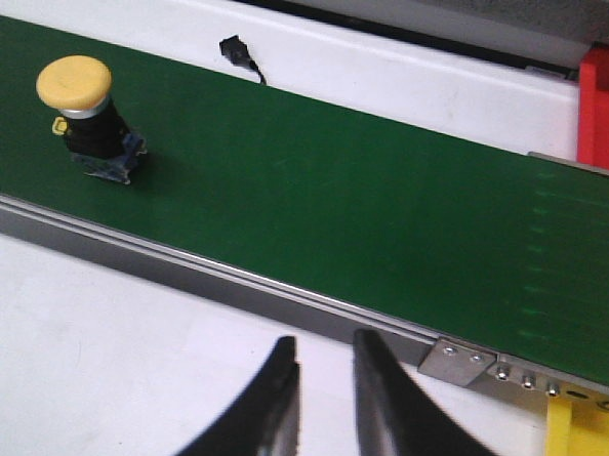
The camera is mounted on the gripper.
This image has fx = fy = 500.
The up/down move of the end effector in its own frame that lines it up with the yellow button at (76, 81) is 0.053 meters up.
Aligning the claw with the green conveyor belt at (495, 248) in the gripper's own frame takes 0.102 meters right and 0.048 meters down.
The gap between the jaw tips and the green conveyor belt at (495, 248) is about 0.225 meters.
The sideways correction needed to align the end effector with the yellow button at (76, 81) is 0.130 meters left.
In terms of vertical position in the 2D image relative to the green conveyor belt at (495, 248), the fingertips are further down.
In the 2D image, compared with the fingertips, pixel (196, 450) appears lower.
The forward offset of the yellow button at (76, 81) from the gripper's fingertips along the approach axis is 0.170 meters.
